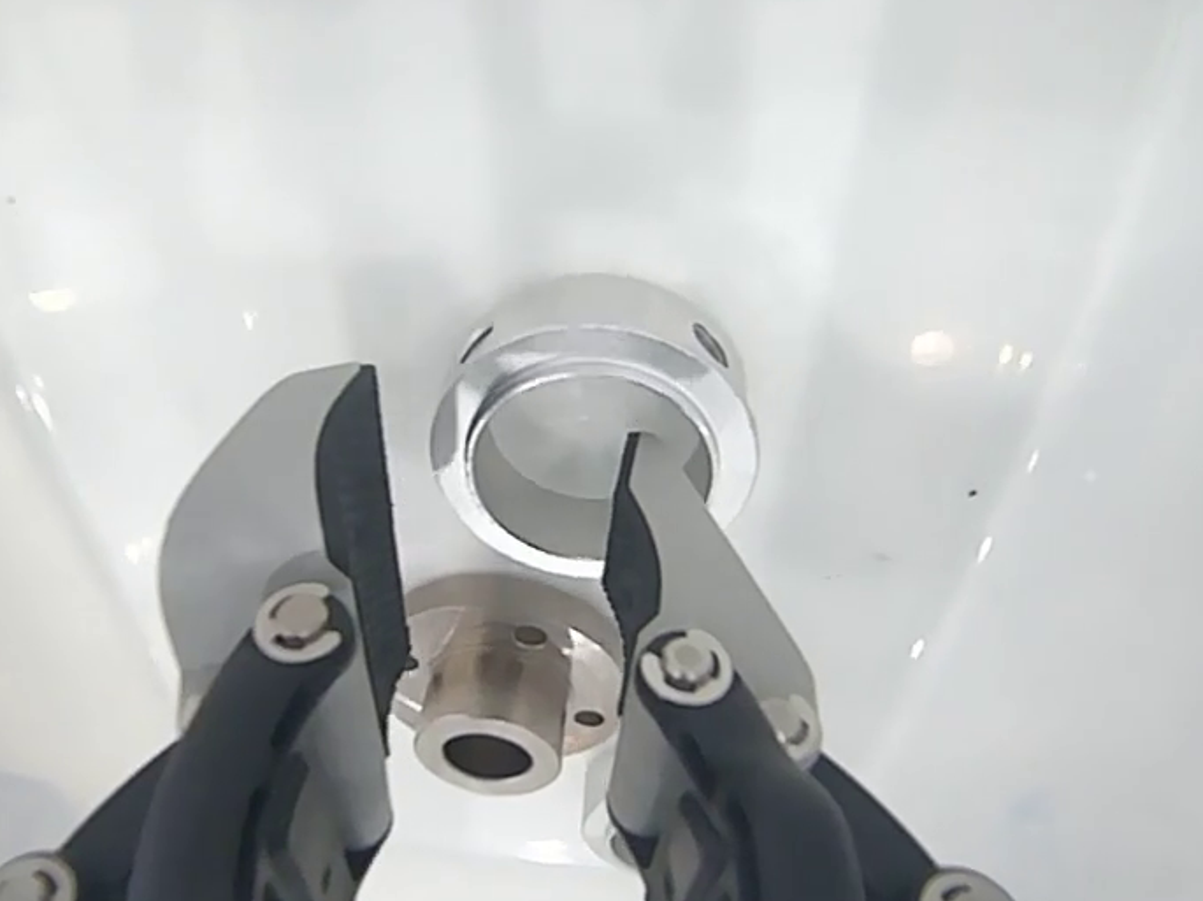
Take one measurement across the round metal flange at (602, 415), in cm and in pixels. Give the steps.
Actual size ≈ 5.0 cm
Endpoints: (439, 480), (738, 362)
Size in the image = √((738 - 439)² + (480 - 362)²) = 321 px
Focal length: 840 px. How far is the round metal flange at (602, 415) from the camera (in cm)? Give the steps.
Depth = focal length × actual size / size in the image = 840 × 5.0 / 321 = 13.1 cm
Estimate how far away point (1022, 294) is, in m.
0.116
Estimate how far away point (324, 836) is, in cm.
8.2
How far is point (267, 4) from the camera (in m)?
0.106
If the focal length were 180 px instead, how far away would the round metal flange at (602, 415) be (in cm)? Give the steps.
Depth = focal length × actual size / size in the image = 180 × 5.0 / 321 = 2.8 cm
